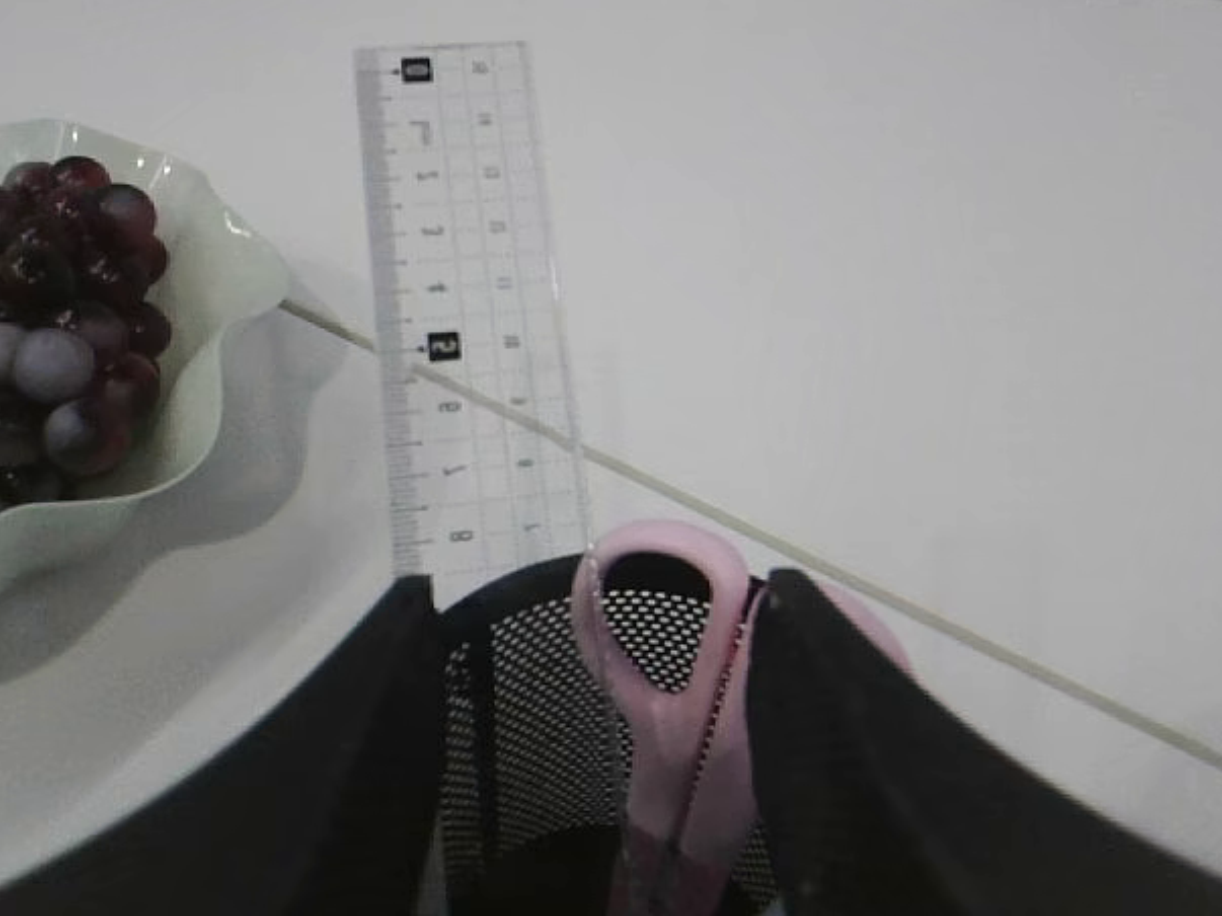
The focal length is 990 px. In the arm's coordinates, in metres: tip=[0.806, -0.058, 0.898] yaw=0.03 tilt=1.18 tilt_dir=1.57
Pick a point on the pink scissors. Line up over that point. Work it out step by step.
Pink scissors: pixel (661, 756)
Going straight down, the gripper lands at: (550, 873)
Offset right in the picture ≈ 0.014 m
Offset up in the picture ≈ 0.001 m
Picture right, in the arm's axes = (cos(yaw), sin(yaw)) = (cos(0.03), sin(0.03)) = (1.000, 0.030)
Picture up, in the arm's axes = (-sin(yaw), cos(yaw)) = (-0.030, 1.000)
Move = offset right × picture right + offset up × picture up = 0.014 × (1.000, 0.030) + 0.001 × (-0.030, 1.000) = (0.014, 0.001) m
Goal = tip + move = (0.806, -0.058) + (0.014, 0.001) = (0.820, -0.057) m
Distance to move = √(0.014² + 0.001²) = 0.014 m
Lined up to begin with (within 0.02 m)? 0.014 < 0.02, so yes
